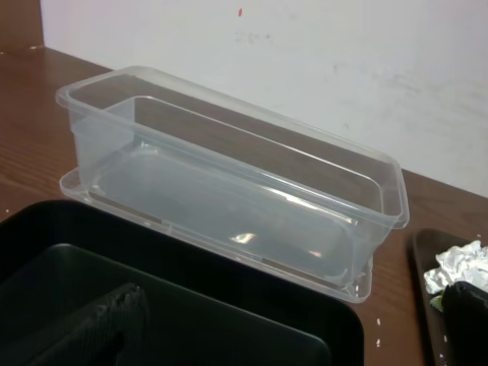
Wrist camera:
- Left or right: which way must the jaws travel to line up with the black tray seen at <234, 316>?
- Left
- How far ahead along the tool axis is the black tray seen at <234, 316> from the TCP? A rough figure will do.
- 12 centimetres
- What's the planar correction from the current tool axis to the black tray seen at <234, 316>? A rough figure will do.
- 5 centimetres left, 14 centimetres down
